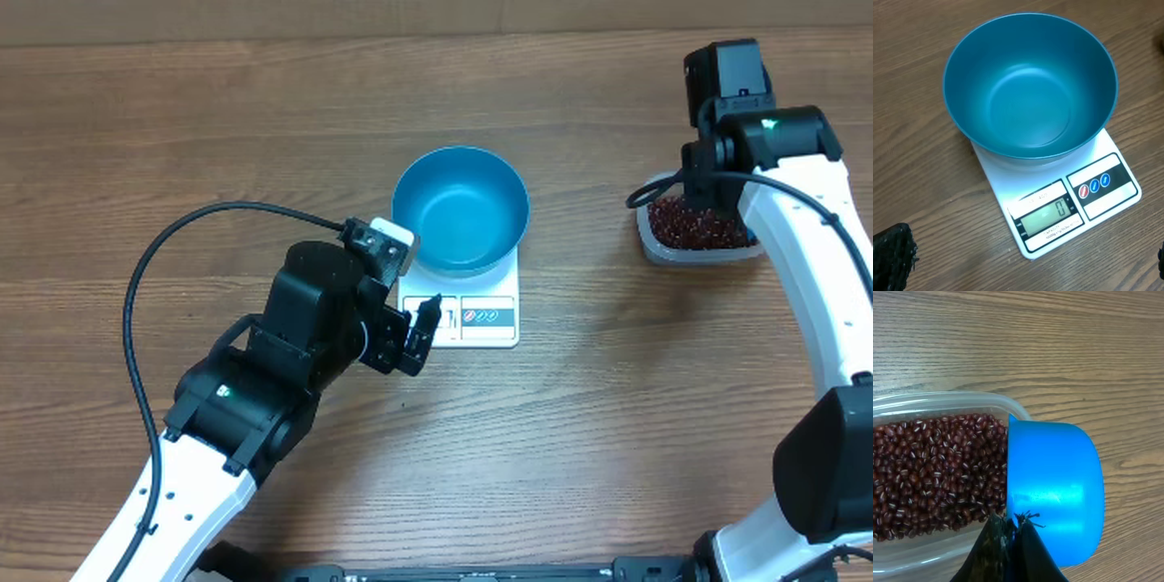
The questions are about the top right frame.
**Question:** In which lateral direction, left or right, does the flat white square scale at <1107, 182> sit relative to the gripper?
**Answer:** right

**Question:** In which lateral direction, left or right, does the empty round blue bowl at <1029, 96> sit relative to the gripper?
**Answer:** left

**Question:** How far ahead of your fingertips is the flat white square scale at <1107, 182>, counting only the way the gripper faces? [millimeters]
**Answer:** approx. 180 millimeters

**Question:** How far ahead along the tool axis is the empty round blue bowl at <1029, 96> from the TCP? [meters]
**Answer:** approx. 0.237 meters

